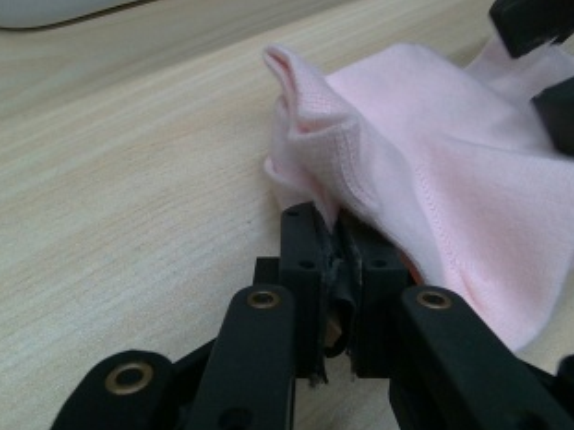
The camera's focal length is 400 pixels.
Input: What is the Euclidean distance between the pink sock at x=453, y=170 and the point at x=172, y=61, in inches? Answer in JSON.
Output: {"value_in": 4.4}
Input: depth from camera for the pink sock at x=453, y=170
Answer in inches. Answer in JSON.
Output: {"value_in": 4.3}
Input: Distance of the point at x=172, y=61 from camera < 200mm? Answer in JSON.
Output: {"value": true}
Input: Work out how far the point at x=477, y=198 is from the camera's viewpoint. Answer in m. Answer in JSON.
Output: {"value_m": 0.105}
